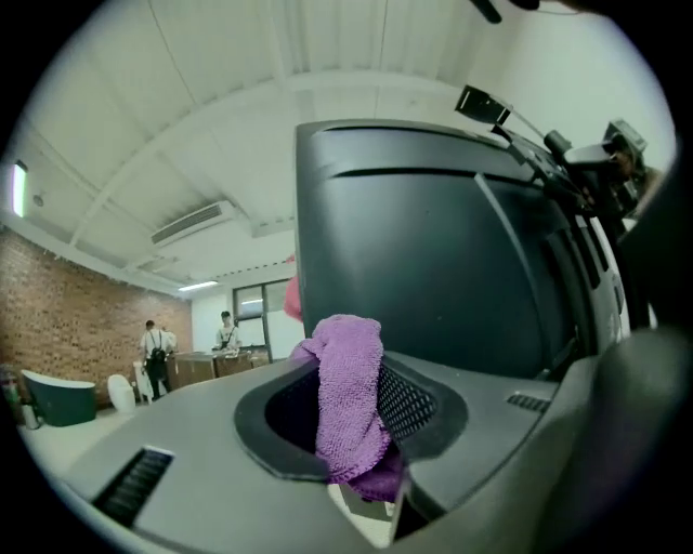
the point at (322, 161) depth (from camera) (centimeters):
21
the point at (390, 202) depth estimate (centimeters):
18
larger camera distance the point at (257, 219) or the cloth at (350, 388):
point at (257, 219)
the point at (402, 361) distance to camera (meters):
0.09
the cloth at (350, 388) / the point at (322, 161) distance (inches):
11
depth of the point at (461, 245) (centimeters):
17
